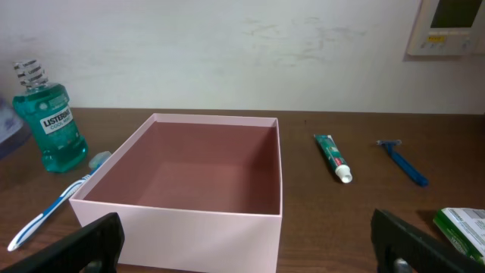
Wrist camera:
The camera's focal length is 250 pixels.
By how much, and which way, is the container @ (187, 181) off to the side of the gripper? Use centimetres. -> 8.4 cm to the left
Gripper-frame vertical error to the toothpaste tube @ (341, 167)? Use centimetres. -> 13.2 cm down
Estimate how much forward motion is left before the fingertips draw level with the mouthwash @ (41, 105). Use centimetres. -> 27.2 cm
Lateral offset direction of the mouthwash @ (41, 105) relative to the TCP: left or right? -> Left
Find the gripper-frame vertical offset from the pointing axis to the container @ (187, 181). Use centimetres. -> 15.4 cm down
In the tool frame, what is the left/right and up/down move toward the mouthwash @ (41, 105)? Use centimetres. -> 29.6 cm to the left / 3.8 cm down
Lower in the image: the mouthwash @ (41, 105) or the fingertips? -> The fingertips
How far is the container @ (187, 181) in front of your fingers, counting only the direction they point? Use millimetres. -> 248 mm
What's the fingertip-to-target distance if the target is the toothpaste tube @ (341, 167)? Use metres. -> 0.326 m
